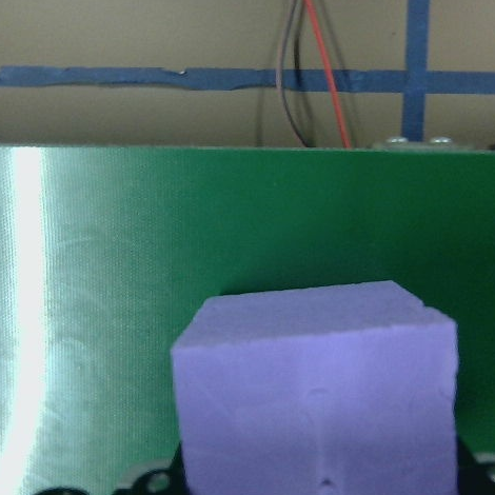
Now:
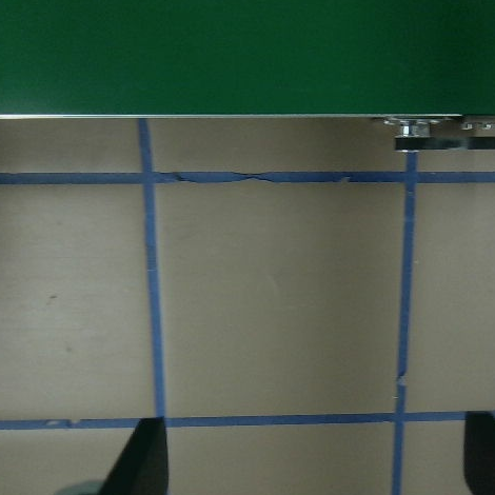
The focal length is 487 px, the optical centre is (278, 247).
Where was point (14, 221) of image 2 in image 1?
out of view
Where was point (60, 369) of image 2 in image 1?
out of view
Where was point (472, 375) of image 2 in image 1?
out of view
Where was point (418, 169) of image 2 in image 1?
out of view
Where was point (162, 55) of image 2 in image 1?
out of view
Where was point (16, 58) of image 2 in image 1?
out of view
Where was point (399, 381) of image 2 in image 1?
out of view
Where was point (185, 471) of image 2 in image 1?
out of view
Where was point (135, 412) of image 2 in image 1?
out of view
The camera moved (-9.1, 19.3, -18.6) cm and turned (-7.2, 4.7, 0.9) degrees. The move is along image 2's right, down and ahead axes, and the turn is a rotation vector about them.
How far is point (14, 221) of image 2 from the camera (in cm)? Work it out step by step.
Same point in image 1: out of view, so can't triangulate
Depth ≈ 44.1 cm
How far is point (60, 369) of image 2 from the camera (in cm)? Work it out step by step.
Same point in image 1: out of view, so can't triangulate
Depth ≈ 46.9 cm
